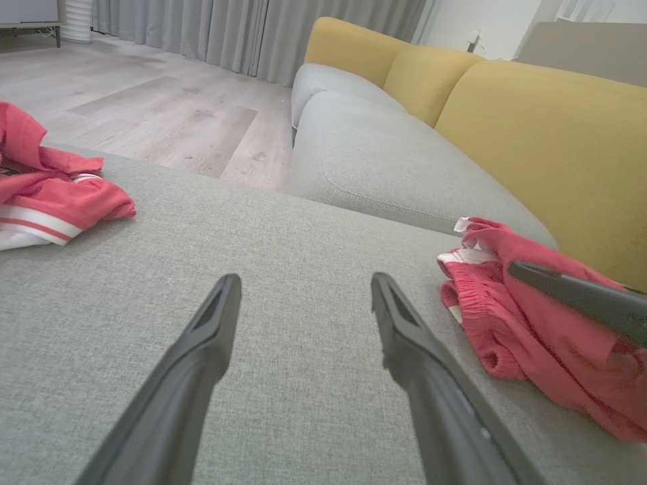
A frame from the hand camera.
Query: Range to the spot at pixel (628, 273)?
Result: 67.3 cm
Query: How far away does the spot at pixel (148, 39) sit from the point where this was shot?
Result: 313.6 cm
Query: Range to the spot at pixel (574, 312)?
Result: 21.6 cm
